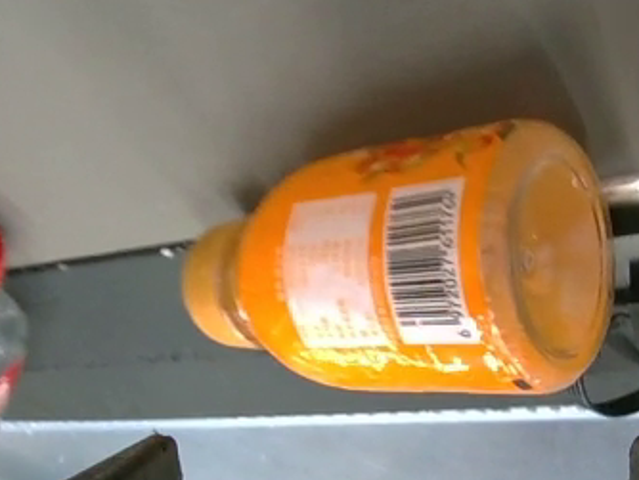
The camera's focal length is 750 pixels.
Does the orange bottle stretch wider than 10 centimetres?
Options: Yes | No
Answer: No
